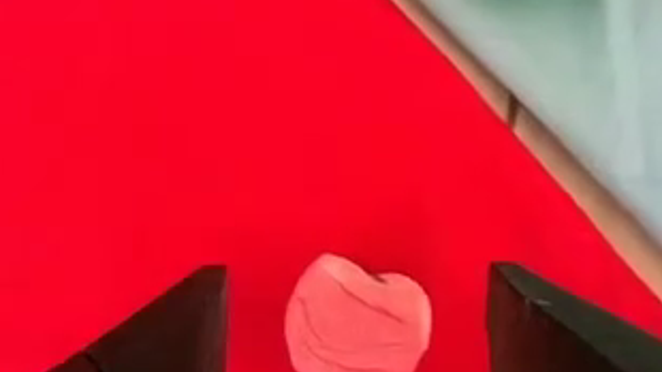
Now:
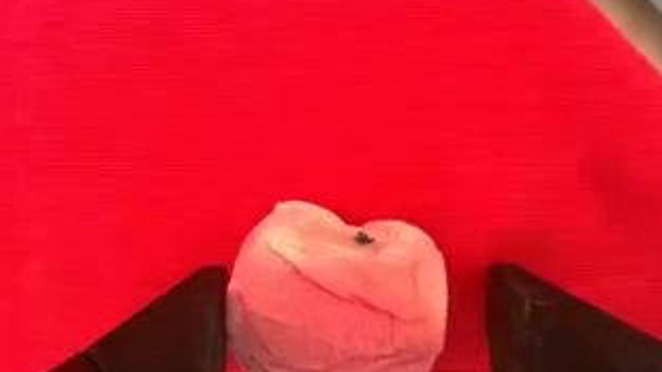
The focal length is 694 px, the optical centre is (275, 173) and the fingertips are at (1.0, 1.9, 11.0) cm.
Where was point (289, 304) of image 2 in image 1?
[335, 306]
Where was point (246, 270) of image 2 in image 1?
[308, 283]
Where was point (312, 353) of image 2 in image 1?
[347, 339]
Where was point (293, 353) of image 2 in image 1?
[334, 338]
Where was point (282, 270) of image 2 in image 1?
[333, 285]
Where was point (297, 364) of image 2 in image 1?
[335, 346]
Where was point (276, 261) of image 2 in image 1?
[329, 280]
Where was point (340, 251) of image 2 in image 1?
[369, 280]
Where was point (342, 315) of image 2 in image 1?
[369, 316]
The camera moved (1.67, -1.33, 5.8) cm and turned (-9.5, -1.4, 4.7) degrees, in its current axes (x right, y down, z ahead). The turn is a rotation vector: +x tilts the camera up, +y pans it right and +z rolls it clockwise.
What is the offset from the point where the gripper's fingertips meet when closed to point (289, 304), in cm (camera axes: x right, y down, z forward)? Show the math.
In image 1: (335, 306)
Lens distortion: small
Corrected for the turn = (335, 306) rotated by (9.5, 1.4, -4.7) degrees = (357, 184)
Shift in y = 184 − 304 = -120 px
Pixels from centre = 184 − 173 = 11 px
Depth = (focal length × move down − pixels from centre × move ahead) ÷ shift = (694 × (-1.33) − 11 × 5.8) ÷ (-120) = (-923.02 − 63.8) ÷ (-120) = -986.82 ÷ (-120) = 8.2 cm
Right of the camera = (x − centre x) × depth ÷ focal length = (289 − 275) × 8.2 ÷ 694 = 0.2 cm
Down from the camera = (y − centre y) × depth ÷ focal length = (304 − 173) × 8.2 ÷ 694 = 1.5 cm
Offset = (right, down, depth) − fingertips = (0.2, 1.5, 8.2) − (1.0, 1.9, 11.0) = (-0.8, -0.4, -2.8) cm
Between the fingers? maybe
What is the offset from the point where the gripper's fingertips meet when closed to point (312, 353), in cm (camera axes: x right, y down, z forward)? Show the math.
In image 1: (347, 339)
Lens distortion: small
Corrected for the turn = (347, 339) rotated by (9.5, 1.4, -4.7) degrees = (371, 214)
Shift in y = 214 − 353 = -139 px
Pixels from centre = 214 − 173 = 41 px
Depth = (focal length × move down − pixels from centre × move ahead) ÷ shift = (694 × (-1.33) − 41 × 5.8) ÷ (-139) = (-923.02 − 237.8) ÷ (-139) = -1160.82 ÷ (-139) = 8.4 cm
Right of the camera = (x − centre x) × depth ÷ focal length = (312 − 275) × 8.4 ÷ 694 = 0.4 cm
Down from the camera = (y − centre y) × depth ÷ focal length = (353 − 173) × 8.4 ÷ 694 = 2.2 cm
Offset = (right, down, depth) − fingertips = (0.4, 2.2, 8.4) − (1.0, 1.9, 11.0) = (-0.6, 0.3, -2.6) cm
Between the fingers? maybe
